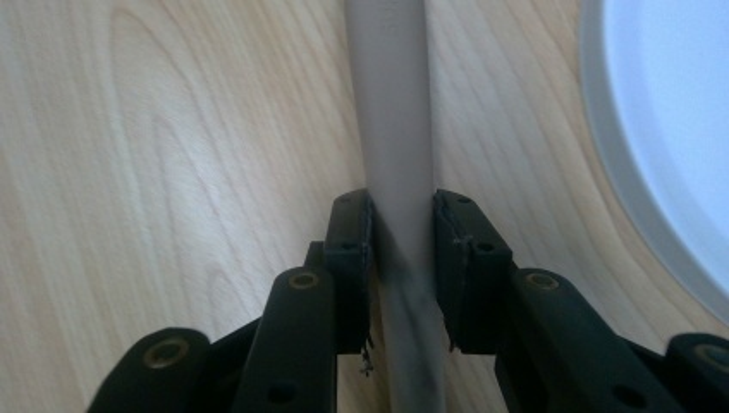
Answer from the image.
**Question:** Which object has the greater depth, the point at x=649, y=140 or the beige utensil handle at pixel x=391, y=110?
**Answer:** point at x=649, y=140

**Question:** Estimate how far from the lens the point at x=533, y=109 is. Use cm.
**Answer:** 11.9

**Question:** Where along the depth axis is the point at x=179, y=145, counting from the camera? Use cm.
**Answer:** 11.4

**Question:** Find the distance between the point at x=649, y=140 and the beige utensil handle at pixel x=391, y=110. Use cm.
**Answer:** 8.0

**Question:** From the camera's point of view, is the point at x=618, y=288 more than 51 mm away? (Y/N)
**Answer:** Y

